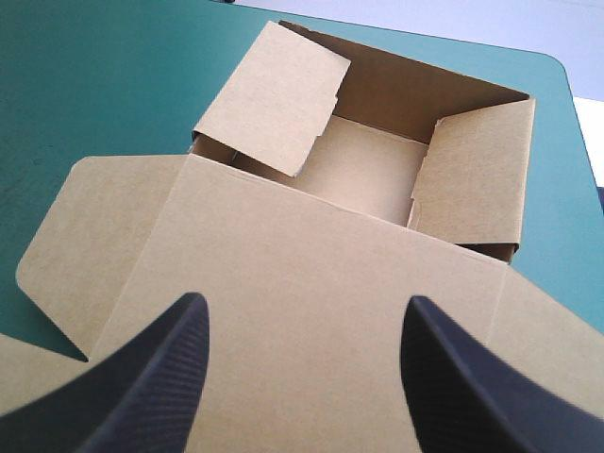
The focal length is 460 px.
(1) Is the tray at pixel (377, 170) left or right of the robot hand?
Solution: right
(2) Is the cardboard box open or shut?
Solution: Open
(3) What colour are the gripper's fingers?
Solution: Black or dark grey
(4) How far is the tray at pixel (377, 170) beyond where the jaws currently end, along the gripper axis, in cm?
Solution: 37.4 cm
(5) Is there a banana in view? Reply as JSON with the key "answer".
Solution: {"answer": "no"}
